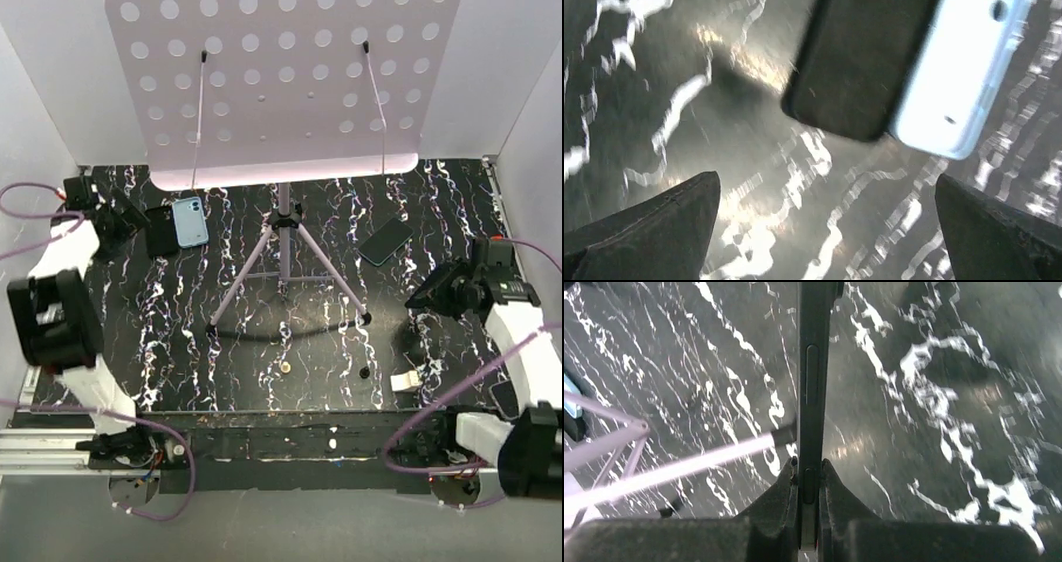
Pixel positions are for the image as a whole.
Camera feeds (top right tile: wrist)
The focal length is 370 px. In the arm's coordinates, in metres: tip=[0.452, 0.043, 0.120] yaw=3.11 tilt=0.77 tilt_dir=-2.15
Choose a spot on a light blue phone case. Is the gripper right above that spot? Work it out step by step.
Light blue phone case: at (961, 41)
Spot straight below the gripper: (760, 135)
Error right in the picture ≈ 0.149 m
Error up in the picture ≈ 0.060 m
Picture right, in the arm's axes = (cos(yaw), sin(yaw)) = (cos(3.11), sin(3.11)) = (-1.000, 0.032)
Picture up, in the arm's axes = (-sin(yaw), cos(yaw)) = (-0.032, -1.000)
Move = error right × picture right + error up × picture up = 0.149 × (-1.000, 0.032) + 0.060 × (-0.032, -1.000) = (-0.151, -0.055) m
New position = tip + move = (0.452, 0.043) + (-0.151, -0.055) = (0.301, -0.012) m
Distance to move = √((-0.151)² + (-0.055)²) = 0.161 m
Lined up (within 0.02 m)? 0.161 ≥ 0.02, so no
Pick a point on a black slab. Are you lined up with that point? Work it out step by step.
Black slab: at (867, 22)
Spot straight below the gripper: (760, 135)
Error right in the picture ≈ 0.070 m
Error up in the picture ≈ 0.069 m
Picture right, in the arm's axes = (cos(yaw), sin(yaw)) = (cos(3.11), sin(3.11)) = (-1.000, 0.032)
Picture up, in the arm's axes = (-sin(yaw), cos(yaw)) = (-0.032, -1.000)
Move = error right × picture right + error up × picture up = 0.070 × (-1.000, 0.032) + 0.069 × (-0.032, -1.000) = (-0.072, -0.067) m
New position = tip + move = (0.452, 0.043) + (-0.072, -0.067) = (0.380, -0.024) m
Distance to move = √((-0.072)² + (-0.067)²) = 0.098 m
Lined up (within 0.02 m)? 0.098 ≥ 0.02, so no
